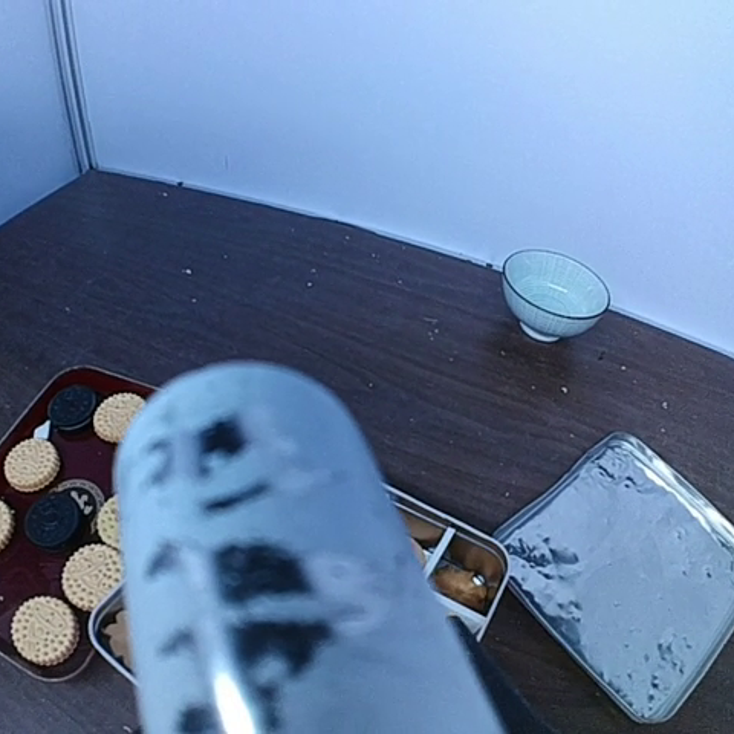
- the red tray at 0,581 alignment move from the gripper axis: Left 235 mm / down 169 mm.
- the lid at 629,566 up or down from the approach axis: Down.
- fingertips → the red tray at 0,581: 322 mm.
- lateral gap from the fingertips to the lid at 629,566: Right 216 mm.
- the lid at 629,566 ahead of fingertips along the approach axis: 172 mm.
